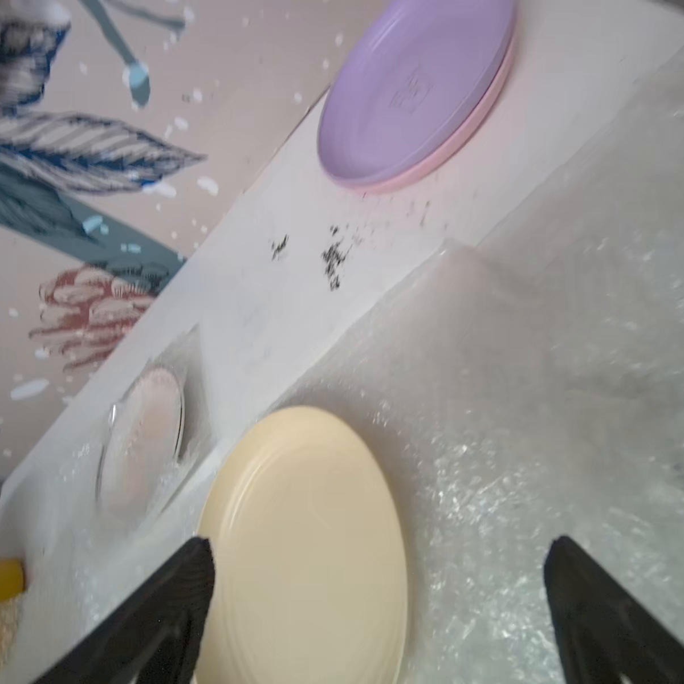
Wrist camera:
### Is the plain pink plate @ (463, 134) leftward or rightward of the gripper? Answer in a sentence.
I'd say right.

### Is the plain lilac plate @ (403, 89) leftward or rightward of the gripper? Answer in a sentence.
I'd say right.

### If the end effector travels 10cm straight along where it's pointed, does it stop short of the plain pink plate @ (463, 134)? (Y/N)
Y

### How much more must the gripper move forward for its fingers to be level with the plain lilac plate @ (403, 89), in cm? Tell me briefly.
Something like 34.2cm.

